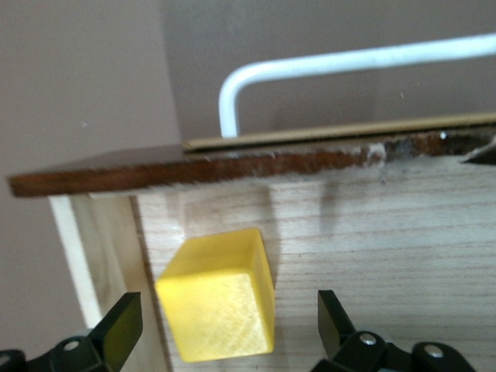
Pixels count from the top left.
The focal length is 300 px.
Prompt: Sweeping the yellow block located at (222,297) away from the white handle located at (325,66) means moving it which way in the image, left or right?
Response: left

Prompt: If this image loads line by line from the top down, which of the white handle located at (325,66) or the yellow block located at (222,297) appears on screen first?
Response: the white handle

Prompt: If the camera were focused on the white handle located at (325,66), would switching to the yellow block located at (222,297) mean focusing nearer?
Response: yes

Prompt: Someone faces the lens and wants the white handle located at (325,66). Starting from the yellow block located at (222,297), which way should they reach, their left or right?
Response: left

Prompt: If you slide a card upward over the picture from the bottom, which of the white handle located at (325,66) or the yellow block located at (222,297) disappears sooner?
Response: the yellow block

